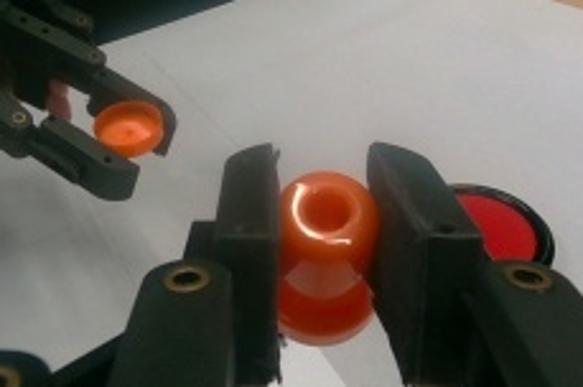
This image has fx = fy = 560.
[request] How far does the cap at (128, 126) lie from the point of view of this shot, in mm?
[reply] About 217 mm.
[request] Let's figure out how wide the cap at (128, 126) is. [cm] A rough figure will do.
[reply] About 3 cm.
